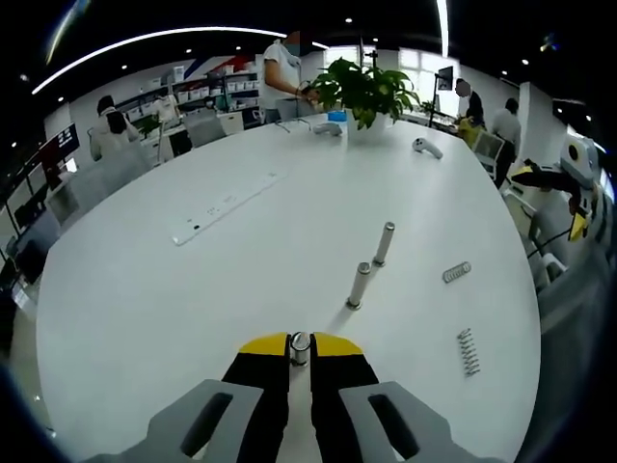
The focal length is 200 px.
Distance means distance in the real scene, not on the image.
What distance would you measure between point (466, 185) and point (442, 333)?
1.607 ft

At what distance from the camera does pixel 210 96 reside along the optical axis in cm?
352.9

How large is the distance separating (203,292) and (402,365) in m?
0.23

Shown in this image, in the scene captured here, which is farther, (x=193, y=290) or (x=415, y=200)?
(x=415, y=200)

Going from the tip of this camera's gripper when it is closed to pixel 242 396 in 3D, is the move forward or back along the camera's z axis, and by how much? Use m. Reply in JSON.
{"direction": "back", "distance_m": 0.067}

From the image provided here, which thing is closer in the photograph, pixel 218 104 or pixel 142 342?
pixel 142 342

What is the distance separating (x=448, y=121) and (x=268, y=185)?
10.765ft

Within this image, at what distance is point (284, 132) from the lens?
84.7 centimetres

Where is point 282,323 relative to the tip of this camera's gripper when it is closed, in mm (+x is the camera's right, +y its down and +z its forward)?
(-24, 23, 72)

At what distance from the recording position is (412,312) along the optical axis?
18.7 centimetres

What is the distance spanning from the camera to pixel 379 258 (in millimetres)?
233

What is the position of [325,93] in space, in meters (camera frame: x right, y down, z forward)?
(0.076, -0.523, 0.587)

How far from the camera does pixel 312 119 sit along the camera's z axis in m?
1.18

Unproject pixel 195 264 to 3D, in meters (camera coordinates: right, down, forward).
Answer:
(-0.148, 0.033, 0.250)

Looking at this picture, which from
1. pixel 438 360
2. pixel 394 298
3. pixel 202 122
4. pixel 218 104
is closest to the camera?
pixel 438 360

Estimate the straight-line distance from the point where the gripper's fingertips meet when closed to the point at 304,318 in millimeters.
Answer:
78

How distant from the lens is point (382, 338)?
170 millimetres

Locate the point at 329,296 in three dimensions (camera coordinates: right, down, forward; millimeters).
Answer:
(27, 60, 211)

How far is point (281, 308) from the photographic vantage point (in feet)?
0.66

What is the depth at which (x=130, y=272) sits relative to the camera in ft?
0.77

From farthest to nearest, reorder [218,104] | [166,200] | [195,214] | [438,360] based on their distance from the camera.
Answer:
1. [218,104]
2. [166,200]
3. [195,214]
4. [438,360]

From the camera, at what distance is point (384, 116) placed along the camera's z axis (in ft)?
1.95

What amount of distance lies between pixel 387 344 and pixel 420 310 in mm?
58

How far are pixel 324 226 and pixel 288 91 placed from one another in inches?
46.19

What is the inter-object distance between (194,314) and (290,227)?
0.18 m

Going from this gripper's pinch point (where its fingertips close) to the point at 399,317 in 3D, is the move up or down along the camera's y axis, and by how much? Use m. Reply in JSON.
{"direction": "down", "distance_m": 0.022}

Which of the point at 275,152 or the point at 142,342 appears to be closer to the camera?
the point at 142,342
